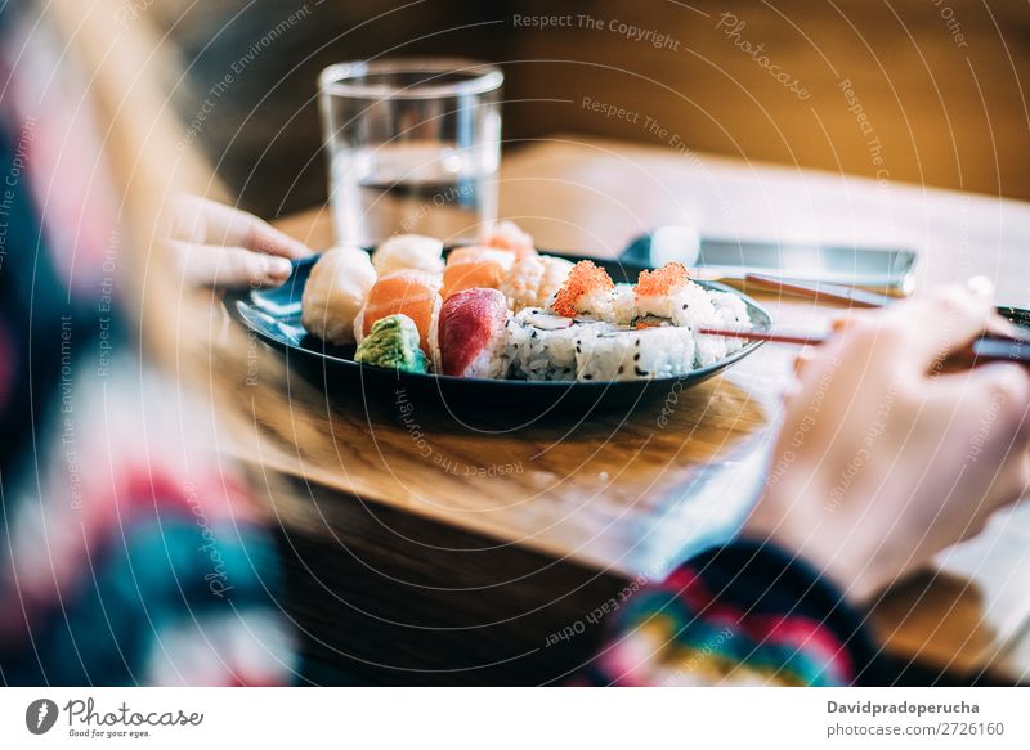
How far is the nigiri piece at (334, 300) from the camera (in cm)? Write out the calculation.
Endpoints: (355, 246), (321, 340)
Real span ~ 5.9 cm
Apparent span = sqrt((355 - 321)**2 + (340 - 246)**2) = 100 px
Focal length ~ 900 px
Depth = focal length * real span / apparent span = 900 * 5.9 / 100 = 53.1 cm
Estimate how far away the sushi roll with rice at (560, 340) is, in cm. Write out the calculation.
Endpoints: (507, 327), (612, 327)
Real span ~ 5.4 cm
Apparent span = 612 - 507 = 105 px
Depth = focal length * real span / apparent span = 900 * 5.4 / 105 = 46.3 cm
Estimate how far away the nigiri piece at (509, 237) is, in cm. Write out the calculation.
Endpoints: (485, 231), (536, 251)
Real span ~ 3.7 cm
Apparent span = sqrt((536 - 485)**2 + (251 - 231)**2) = 55 px
Depth = focal length * real span / apparent span = 900 * 3.7 / 55 = 60.5 cm
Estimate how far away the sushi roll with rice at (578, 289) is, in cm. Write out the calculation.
Endpoints: (549, 308), (611, 308)
Real span ~ 3.4 cm
Apparent span = 611 - 549 = 62 px
Depth = focal length * real span / apparent span = 900 * 3.4 / 62 = 49.4 cm
